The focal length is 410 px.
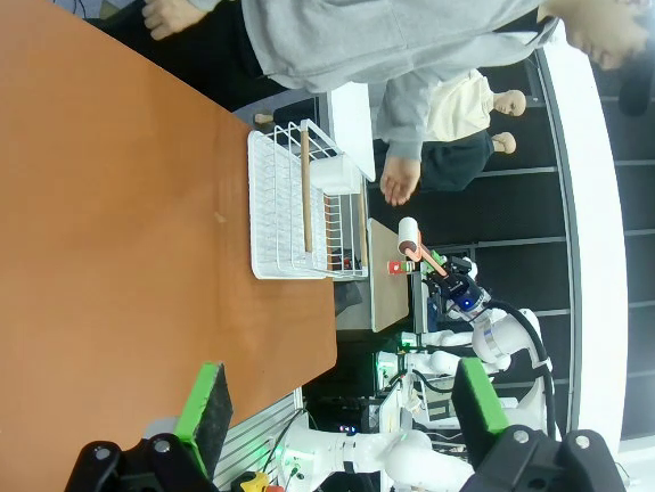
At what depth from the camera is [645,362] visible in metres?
2.966

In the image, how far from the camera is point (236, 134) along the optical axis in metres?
0.763

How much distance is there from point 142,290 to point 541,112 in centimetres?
397.8

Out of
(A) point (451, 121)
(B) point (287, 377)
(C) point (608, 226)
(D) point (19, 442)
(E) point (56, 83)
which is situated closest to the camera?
(D) point (19, 442)

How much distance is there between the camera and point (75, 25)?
1.249 ft

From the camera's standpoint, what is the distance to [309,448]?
39.18 inches

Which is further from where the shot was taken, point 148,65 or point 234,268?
point 234,268

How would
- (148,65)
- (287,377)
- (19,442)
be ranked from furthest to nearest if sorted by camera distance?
(287,377)
(148,65)
(19,442)

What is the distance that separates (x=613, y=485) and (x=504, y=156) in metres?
3.943

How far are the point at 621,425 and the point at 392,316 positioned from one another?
275.6 centimetres

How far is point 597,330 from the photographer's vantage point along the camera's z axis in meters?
3.104

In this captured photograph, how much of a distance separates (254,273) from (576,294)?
11.317 ft

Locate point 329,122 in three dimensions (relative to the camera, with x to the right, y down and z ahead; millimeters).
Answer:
(7, -423, 1371)

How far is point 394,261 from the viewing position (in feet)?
8.216

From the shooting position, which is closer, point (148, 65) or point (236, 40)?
point (148, 65)

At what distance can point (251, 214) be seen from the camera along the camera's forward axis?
31.73 inches

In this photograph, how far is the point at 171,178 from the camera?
57.9 centimetres

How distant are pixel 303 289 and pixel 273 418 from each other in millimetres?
343

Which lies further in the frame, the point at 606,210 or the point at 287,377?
the point at 606,210

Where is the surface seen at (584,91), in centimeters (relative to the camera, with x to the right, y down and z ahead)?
(245.3, -150.0, 323.0)

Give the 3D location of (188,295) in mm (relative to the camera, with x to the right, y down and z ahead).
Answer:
(-211, 74, 600)

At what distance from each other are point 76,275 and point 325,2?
55.5 centimetres

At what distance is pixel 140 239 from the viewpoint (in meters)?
0.510
